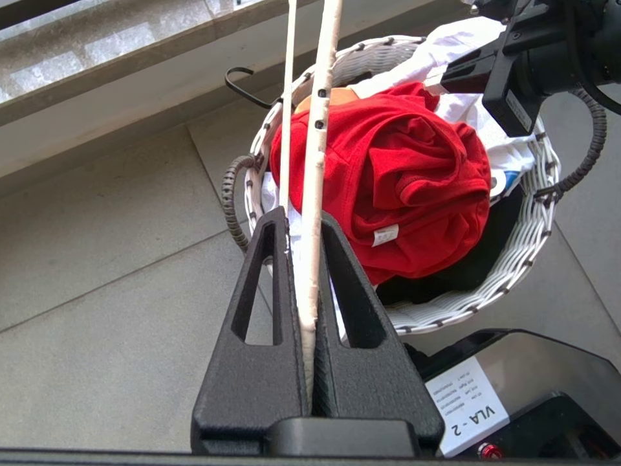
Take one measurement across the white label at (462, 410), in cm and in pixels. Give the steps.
True size ≈ 9.6 cm
Edges: (441, 374), (479, 440)
Size in the image = √((479 - 441)² + (440 - 374)²) = 76 px
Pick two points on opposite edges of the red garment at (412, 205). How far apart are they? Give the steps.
True size ≈ 22.0 cm
Edges: (376, 95), (434, 272)
Size in the image = √((434 - 376)² + (272 - 95)²) = 186 px
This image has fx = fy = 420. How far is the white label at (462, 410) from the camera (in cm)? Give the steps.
Distance from the camera = focal length · true size / size in the image = 420 · 9.6 / 76 = 53.1 cm
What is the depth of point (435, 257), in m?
0.496
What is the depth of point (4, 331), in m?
0.795
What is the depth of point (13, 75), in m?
0.584
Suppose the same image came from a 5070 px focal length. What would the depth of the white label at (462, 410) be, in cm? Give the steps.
Distance from the camera = focal length · true size / size in the image = 5070 · 9.6 / 76 = 640.4 cm
